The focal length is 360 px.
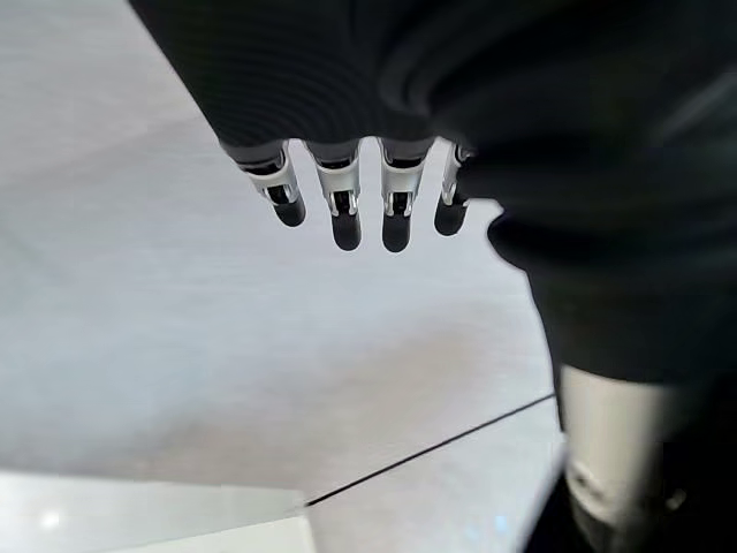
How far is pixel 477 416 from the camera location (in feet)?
1.822

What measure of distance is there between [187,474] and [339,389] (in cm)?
24.6

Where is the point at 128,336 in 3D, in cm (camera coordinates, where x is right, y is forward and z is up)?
(-41.4, 61.0, -6.7)

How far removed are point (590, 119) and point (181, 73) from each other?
76 mm

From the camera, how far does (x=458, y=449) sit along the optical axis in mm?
535

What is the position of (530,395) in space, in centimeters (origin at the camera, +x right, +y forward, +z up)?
(24.7, 56.6, -15.5)

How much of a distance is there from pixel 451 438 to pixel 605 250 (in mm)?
539

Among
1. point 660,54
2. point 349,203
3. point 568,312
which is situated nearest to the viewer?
point 660,54

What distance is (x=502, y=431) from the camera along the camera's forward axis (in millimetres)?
544

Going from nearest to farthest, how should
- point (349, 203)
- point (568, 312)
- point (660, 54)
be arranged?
point (660, 54) < point (568, 312) < point (349, 203)

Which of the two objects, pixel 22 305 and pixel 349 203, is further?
pixel 22 305

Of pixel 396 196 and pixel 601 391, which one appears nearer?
pixel 601 391

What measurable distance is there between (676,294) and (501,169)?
0.036 metres

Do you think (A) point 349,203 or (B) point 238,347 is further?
(B) point 238,347

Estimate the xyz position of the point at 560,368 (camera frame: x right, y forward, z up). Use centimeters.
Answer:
(4.6, 8.9, -1.8)

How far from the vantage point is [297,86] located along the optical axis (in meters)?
0.069

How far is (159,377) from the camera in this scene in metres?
0.583

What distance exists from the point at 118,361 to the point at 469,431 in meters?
0.575

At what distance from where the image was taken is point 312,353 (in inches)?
23.72

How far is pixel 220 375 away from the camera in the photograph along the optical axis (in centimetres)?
58.6

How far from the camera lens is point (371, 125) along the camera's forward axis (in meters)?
0.079

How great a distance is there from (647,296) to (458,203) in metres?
0.110

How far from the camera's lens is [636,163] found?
5.0 cm
